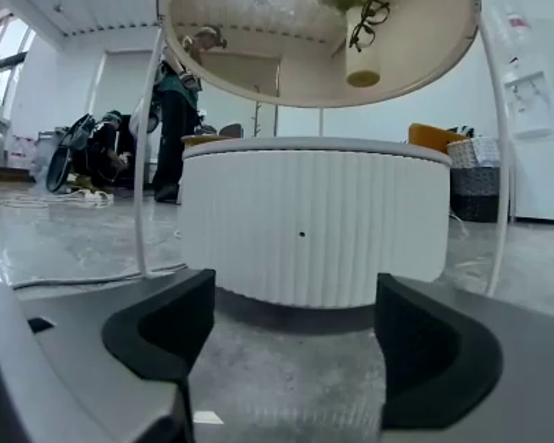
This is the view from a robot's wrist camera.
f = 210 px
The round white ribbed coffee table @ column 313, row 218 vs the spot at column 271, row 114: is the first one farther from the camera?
No.
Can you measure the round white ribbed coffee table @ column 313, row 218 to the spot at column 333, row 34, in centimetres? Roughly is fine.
Around 37 centimetres.
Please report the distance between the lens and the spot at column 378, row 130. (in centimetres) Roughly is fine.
Around 218 centimetres.
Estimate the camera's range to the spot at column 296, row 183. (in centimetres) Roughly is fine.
Around 17 centimetres.
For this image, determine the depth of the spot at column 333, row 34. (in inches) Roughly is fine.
Around 11 inches.
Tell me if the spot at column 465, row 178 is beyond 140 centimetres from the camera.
No.
